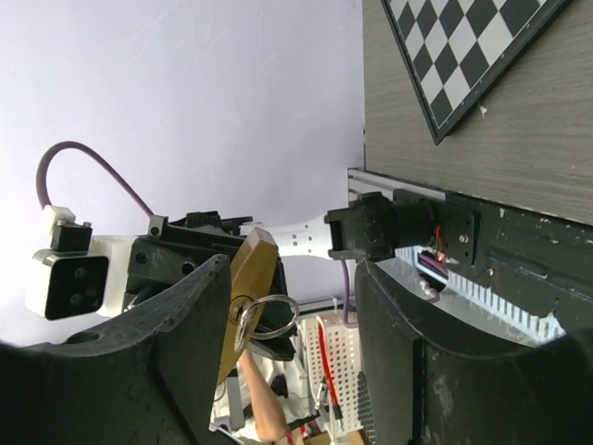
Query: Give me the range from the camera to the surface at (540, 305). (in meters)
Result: 0.391 m.
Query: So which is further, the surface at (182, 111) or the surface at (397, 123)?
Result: The surface at (182, 111).
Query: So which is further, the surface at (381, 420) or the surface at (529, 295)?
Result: The surface at (529, 295).
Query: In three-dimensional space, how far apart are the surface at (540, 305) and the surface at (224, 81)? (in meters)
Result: 0.617 m.
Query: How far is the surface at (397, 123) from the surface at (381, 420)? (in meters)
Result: 0.580 m.
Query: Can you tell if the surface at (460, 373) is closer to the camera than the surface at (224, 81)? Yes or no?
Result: Yes.
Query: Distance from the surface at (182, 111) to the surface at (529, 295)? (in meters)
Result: 0.621 m.
